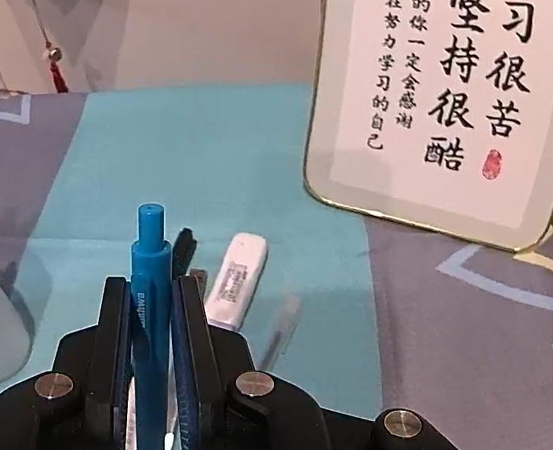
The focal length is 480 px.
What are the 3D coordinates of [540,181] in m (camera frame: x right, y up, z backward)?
(0.190, 0.023, -0.307)

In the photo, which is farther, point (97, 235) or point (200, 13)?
point (200, 13)

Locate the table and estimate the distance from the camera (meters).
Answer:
(215, 155), 0.401 meters

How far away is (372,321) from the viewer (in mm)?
304

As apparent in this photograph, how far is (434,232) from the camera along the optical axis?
1.140ft

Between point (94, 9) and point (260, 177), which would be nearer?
point (260, 177)

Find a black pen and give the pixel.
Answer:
[183, 245]

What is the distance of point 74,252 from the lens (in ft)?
1.097

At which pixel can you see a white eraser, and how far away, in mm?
(236, 279), 304 mm

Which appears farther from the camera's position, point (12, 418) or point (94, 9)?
point (94, 9)

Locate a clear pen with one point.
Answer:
[281,328]

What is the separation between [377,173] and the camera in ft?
1.121

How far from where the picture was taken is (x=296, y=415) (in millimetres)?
79

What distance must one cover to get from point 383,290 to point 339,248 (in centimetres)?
4.5

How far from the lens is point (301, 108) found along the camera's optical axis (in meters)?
0.439

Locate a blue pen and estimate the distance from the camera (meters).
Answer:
(149, 367), 0.122 meters

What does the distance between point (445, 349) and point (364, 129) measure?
158mm

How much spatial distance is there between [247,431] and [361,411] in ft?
0.687

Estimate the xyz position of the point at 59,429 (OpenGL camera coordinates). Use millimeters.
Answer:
(-34, -36, -71)

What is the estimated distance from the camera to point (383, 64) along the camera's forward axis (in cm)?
31.0

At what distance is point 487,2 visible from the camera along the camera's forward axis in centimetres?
27.2

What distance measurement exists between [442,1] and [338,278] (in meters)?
0.194
